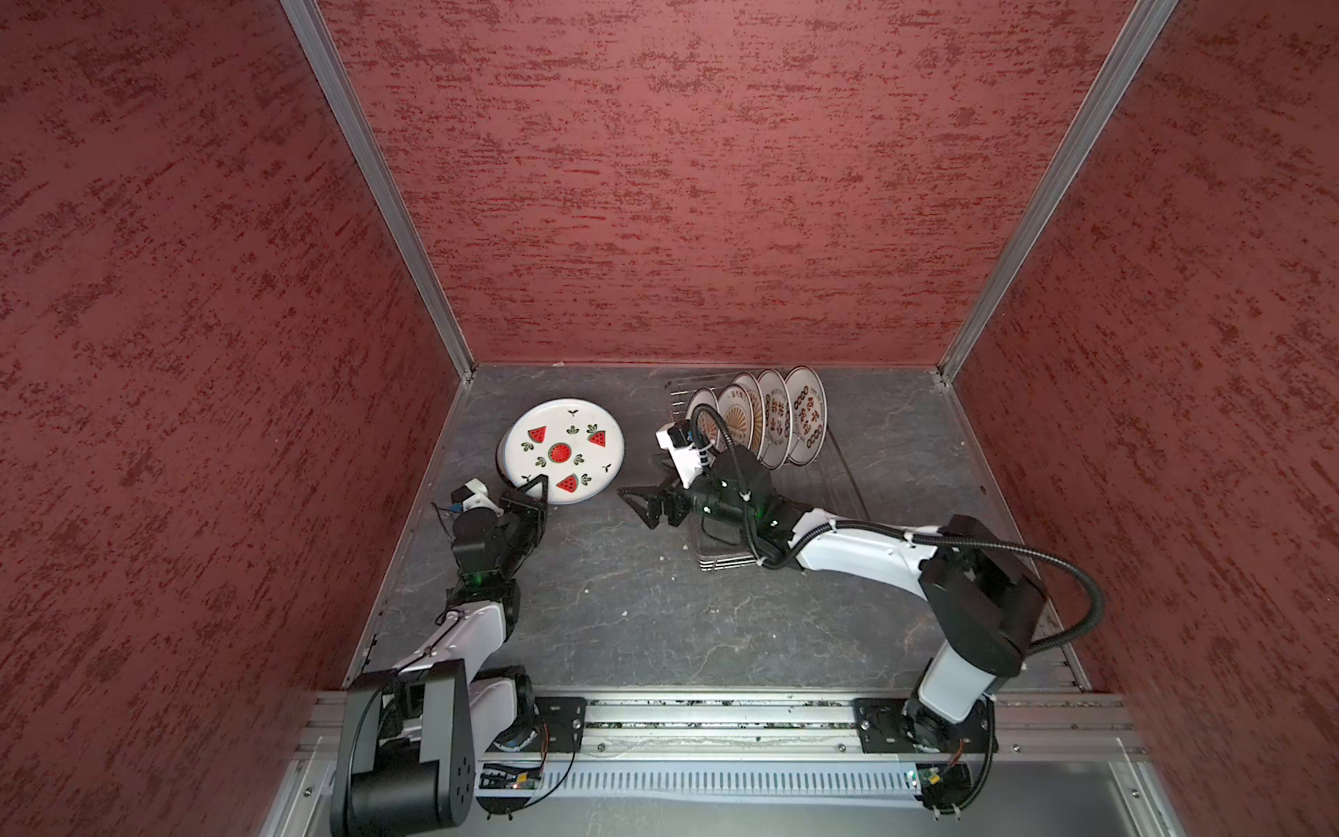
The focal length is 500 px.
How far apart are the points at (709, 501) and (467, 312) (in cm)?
79.2
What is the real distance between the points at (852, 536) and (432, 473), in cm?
90.8
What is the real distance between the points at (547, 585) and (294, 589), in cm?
36.3
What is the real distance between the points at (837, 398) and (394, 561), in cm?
100.0
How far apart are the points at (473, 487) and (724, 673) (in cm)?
49.9
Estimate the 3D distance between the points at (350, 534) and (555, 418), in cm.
38.5
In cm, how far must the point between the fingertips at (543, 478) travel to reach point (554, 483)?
2.1
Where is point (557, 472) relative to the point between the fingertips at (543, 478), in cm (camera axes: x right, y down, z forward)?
2.2, -1.0, 0.7
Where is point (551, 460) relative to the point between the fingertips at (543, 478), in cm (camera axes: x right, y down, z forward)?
1.0, -3.1, 1.8
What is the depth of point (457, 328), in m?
1.20
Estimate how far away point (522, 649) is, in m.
0.83
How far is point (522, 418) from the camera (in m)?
0.91
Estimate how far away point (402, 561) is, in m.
0.97
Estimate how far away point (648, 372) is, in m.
1.25
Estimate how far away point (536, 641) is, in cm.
83.3
